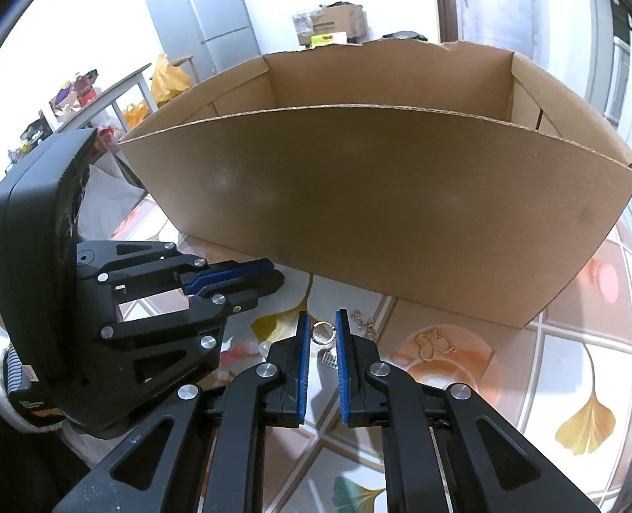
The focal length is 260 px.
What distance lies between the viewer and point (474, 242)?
0.082 m

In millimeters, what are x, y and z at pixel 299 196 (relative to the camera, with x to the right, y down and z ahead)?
(-7, -25, 106)

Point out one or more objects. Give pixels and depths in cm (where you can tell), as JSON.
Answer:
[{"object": "small silver ring", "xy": [323, 332]}, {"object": "open brown cardboard box", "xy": [362, 199], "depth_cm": 9.2}]

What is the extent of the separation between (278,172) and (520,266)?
0.104m

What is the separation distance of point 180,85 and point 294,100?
161.4cm

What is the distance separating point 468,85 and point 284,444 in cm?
31.7

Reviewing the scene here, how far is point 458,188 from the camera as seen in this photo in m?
0.068

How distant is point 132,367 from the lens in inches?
3.10

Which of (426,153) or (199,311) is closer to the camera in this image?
(426,153)

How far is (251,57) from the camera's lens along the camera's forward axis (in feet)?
5.673

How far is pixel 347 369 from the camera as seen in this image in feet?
0.272

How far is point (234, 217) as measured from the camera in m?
0.150

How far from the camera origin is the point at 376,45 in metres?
0.191

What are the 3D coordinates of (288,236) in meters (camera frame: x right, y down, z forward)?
(-0.015, -0.011, 0.141)

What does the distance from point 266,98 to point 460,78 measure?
0.746 feet

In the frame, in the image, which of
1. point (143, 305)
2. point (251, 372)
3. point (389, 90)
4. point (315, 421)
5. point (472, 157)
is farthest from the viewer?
point (389, 90)

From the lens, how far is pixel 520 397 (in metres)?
0.088

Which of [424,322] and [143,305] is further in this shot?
[143,305]
